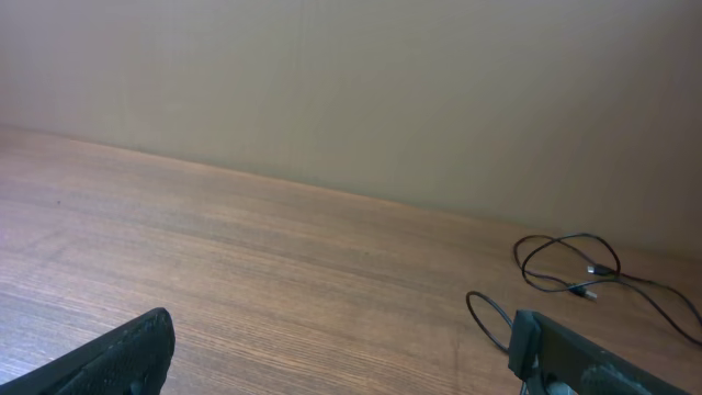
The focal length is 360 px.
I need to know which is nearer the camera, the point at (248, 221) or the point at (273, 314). Of the point at (248, 221) and the point at (273, 314), nearest the camera position is the point at (273, 314).
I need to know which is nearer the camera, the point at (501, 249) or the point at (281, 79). Of the point at (501, 249) and the point at (281, 79), nearest the camera position is the point at (501, 249).
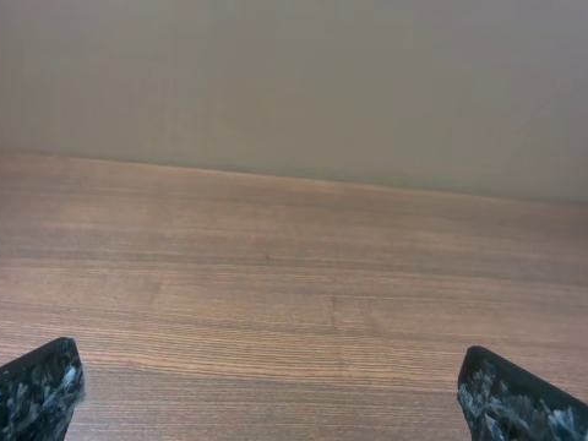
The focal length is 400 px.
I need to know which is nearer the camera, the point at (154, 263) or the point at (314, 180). Of the point at (154, 263) and the point at (314, 180), nearest the camera position is the point at (154, 263).
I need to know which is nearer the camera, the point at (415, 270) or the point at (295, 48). Of the point at (415, 270) and the point at (295, 48), nearest the camera position is the point at (415, 270).
